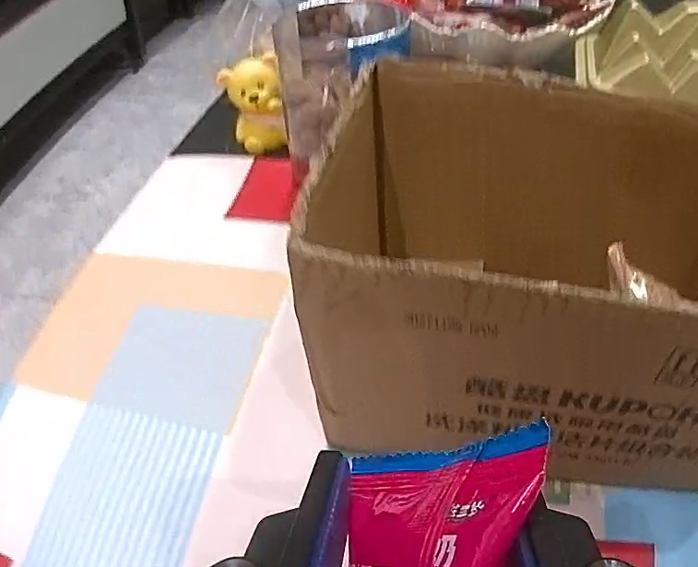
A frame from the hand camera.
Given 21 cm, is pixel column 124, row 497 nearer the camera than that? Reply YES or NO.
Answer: NO
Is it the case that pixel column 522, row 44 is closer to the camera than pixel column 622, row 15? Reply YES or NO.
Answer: NO
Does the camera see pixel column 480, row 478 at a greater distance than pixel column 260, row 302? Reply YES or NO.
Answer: NO
